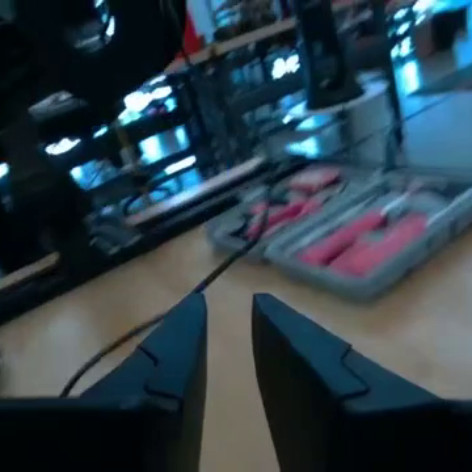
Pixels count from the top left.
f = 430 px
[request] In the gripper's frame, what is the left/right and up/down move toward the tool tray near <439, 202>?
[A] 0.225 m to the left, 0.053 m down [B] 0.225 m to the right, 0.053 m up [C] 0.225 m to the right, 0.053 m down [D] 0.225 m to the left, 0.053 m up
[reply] C
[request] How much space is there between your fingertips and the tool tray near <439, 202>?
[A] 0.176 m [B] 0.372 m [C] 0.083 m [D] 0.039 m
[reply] B
